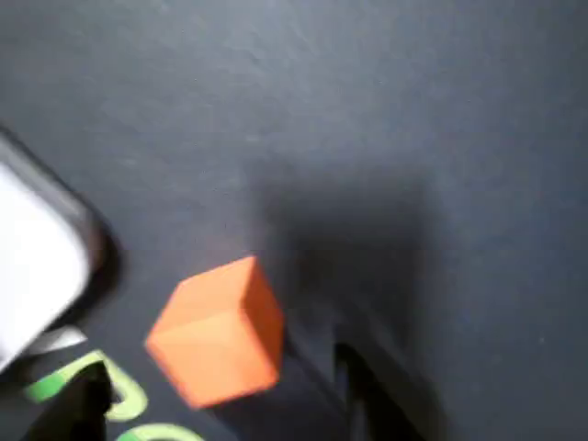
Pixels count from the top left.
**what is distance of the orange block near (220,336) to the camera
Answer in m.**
0.067 m

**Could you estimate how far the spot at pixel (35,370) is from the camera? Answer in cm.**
11.0 cm

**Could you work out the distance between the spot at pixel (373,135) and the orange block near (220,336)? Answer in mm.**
57 mm

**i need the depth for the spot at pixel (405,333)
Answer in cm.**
10.2 cm

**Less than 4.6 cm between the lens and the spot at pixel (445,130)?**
no

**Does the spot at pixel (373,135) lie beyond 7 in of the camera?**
no

